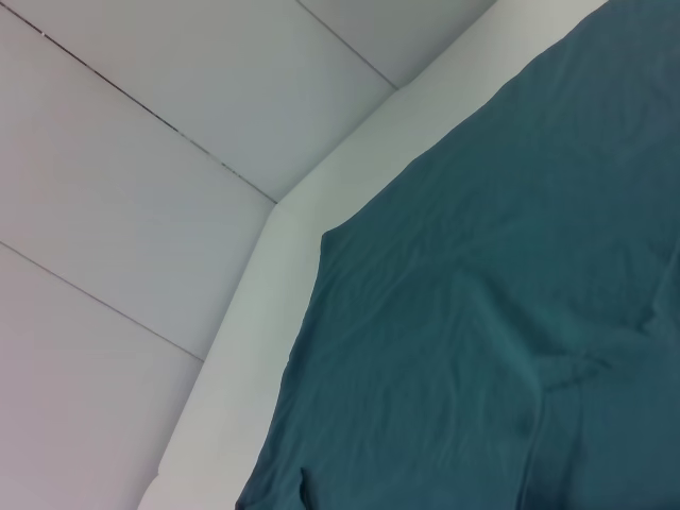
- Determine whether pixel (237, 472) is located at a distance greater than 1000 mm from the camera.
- No
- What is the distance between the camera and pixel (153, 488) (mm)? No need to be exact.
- 924 mm
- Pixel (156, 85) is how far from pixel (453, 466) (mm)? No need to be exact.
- 965 mm
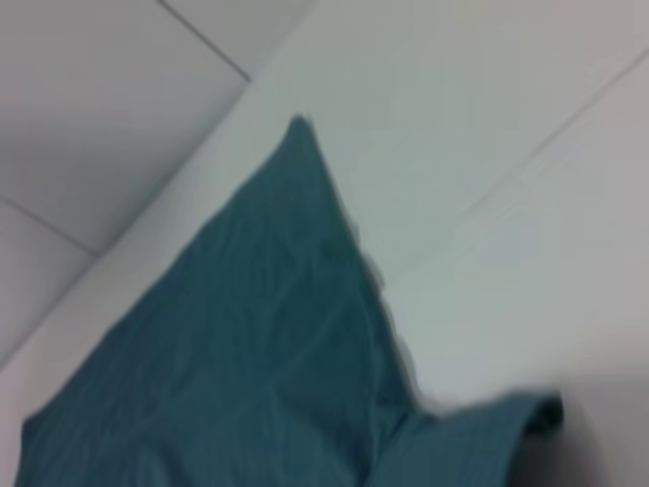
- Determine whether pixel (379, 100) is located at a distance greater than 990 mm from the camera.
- No
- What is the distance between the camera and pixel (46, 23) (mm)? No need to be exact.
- 790 mm
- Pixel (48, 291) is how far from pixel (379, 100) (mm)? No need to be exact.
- 752 mm
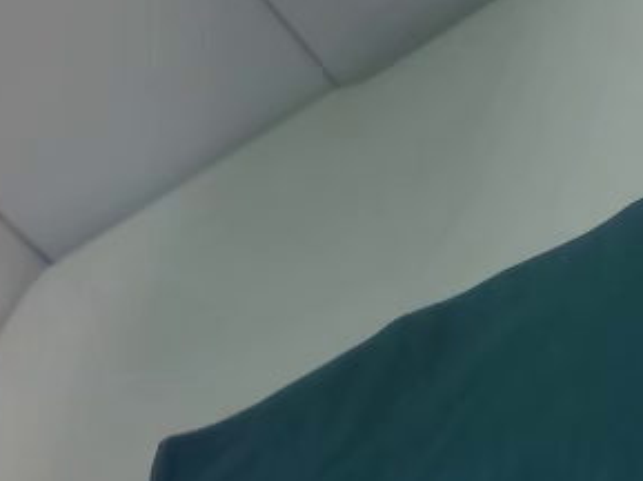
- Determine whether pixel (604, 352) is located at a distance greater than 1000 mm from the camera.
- No
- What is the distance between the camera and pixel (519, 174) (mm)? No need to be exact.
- 740 mm
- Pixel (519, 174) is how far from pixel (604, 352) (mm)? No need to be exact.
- 209 mm
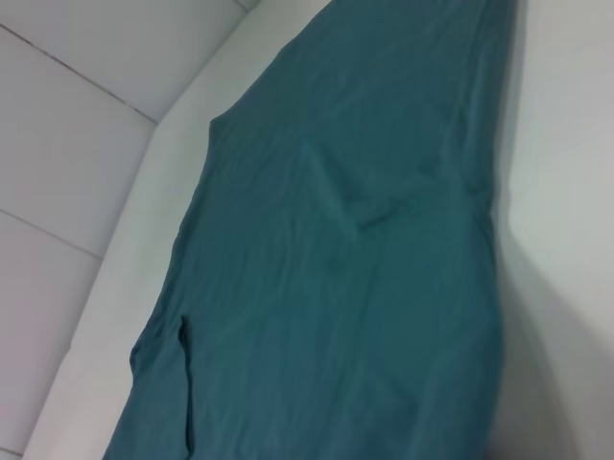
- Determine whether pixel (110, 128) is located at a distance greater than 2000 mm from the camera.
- No
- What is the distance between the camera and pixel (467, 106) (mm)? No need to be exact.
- 384 mm
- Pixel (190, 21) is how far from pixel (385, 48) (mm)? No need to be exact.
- 739 mm
